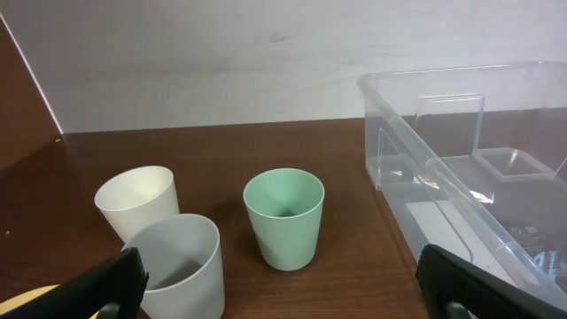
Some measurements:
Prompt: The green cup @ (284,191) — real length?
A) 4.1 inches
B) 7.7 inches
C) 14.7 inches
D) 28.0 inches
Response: A

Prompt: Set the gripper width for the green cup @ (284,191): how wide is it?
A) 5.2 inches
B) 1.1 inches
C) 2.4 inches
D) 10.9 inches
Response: C

